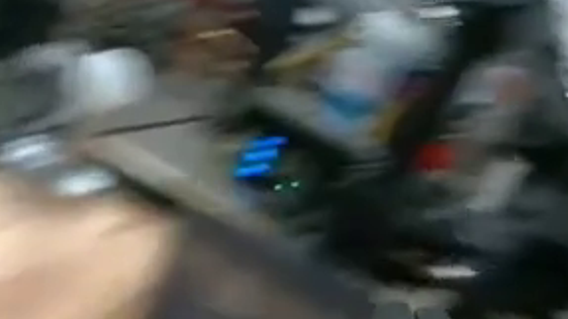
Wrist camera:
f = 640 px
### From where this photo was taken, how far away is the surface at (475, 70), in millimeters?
660 millimeters

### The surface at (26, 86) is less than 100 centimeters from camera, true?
yes

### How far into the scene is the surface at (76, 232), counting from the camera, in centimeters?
46.7 centimeters

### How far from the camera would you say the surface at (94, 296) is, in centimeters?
40.6 centimeters

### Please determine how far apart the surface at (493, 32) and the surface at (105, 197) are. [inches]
16.1 inches

